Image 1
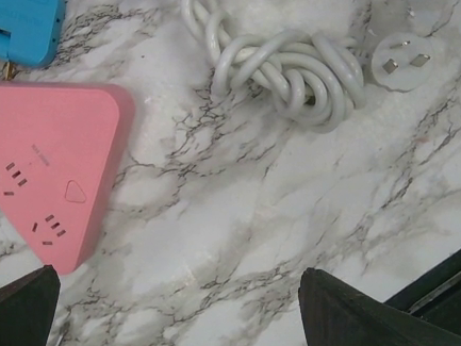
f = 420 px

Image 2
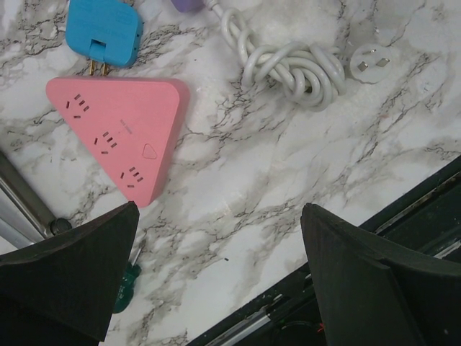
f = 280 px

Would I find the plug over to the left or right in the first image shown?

right

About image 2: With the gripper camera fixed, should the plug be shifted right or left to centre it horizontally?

left

